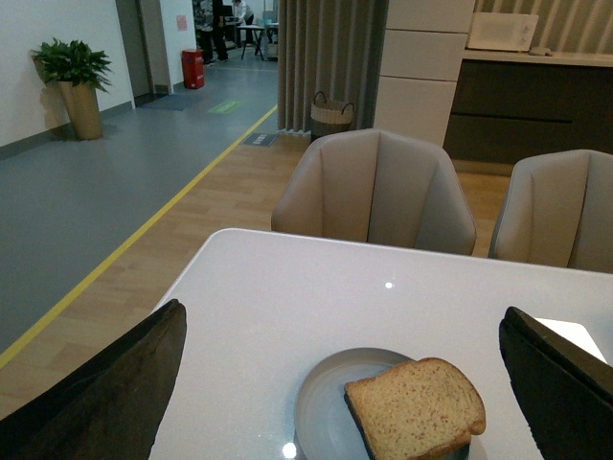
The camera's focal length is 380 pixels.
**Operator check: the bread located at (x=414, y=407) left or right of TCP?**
right

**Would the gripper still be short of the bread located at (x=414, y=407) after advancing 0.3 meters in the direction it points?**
nope

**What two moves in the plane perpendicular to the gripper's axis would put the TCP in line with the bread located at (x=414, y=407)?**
right by 0.117 meters and down by 0.324 meters

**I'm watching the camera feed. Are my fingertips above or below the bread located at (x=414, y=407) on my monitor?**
above

